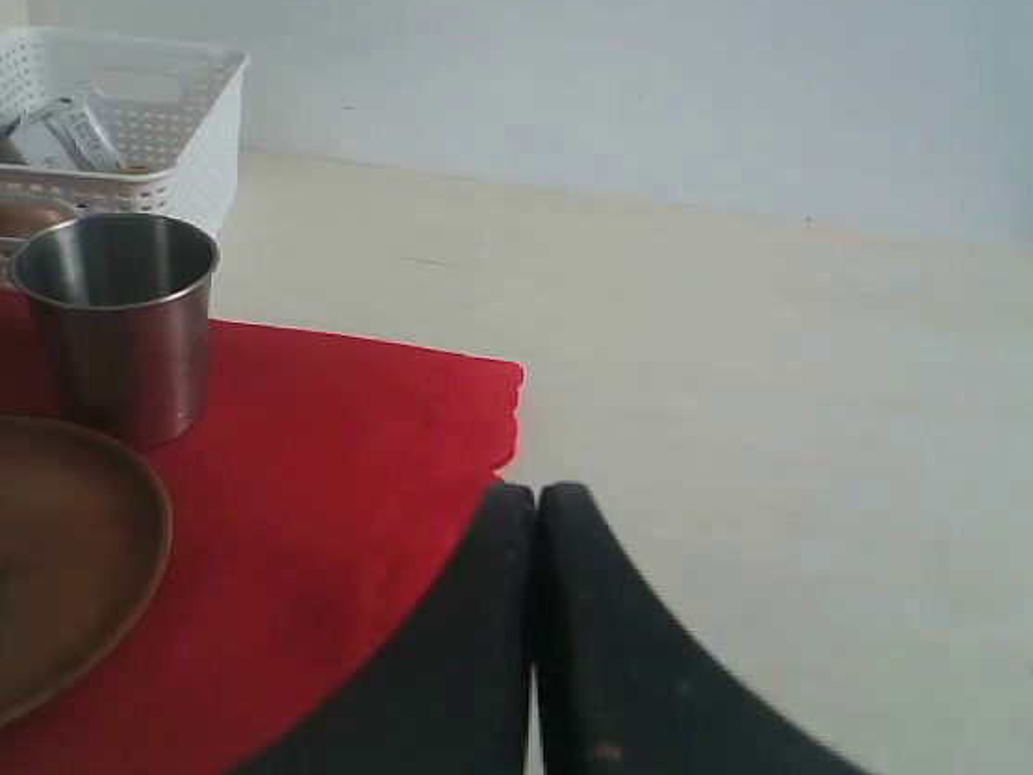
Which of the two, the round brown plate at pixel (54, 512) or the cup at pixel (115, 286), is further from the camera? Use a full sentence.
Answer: Of the pair the round brown plate at pixel (54, 512) and the cup at pixel (115, 286), the one farther out is the cup.
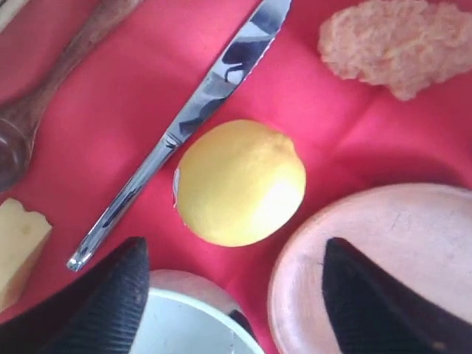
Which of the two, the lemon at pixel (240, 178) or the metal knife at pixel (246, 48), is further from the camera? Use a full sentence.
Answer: Of the pair the lemon at pixel (240, 178) and the metal knife at pixel (246, 48), the one farther out is the metal knife.
